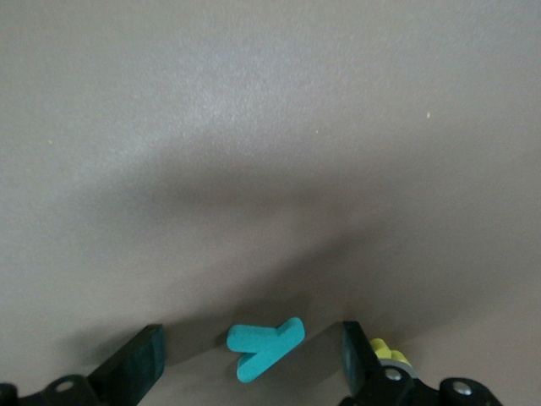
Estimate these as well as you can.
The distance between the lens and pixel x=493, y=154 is 5.6 inches.
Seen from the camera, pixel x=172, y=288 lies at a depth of 5.4 inches.
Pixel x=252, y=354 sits 5.6 inches from the camera.
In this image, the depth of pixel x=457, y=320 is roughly 6.0 inches.
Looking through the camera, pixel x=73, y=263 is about 5.2 inches away.
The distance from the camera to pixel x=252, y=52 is 5.0 inches.
